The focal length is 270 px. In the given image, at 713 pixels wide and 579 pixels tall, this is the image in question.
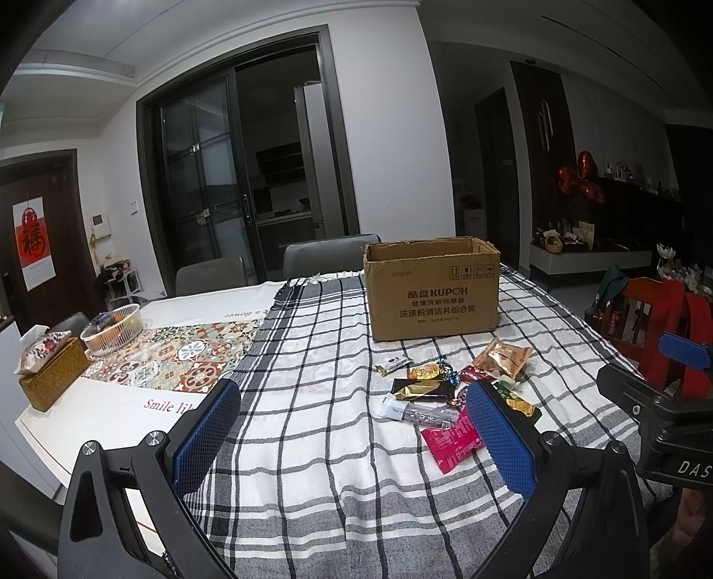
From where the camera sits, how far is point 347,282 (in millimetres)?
839

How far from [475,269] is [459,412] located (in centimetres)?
23.3

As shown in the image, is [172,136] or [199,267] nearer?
[199,267]

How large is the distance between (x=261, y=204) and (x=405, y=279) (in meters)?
3.924

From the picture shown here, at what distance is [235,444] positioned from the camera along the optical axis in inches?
12.08

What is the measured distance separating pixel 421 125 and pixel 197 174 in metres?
1.551

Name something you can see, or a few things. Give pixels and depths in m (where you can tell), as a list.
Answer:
- patterned table runner (178, 356): 0.542 m
- woven tissue box (51, 379)
- white wire basket (114, 330)

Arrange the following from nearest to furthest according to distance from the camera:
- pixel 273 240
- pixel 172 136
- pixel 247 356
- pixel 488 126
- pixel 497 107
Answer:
1. pixel 247 356
2. pixel 172 136
3. pixel 497 107
4. pixel 488 126
5. pixel 273 240

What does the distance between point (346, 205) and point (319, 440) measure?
150.3 cm

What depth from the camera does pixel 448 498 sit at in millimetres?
209

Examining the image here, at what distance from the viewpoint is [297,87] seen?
1477 mm

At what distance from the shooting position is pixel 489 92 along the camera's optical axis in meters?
2.274

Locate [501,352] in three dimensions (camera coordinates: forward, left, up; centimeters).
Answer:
(35.5, -21.6, -7.2)

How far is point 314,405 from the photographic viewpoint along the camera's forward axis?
369 mm

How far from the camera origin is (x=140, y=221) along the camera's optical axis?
63.06 inches

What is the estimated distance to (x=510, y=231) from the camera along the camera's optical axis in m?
2.774

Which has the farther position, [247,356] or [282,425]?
[247,356]

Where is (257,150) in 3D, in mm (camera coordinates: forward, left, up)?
(3306, 1361, 2169)
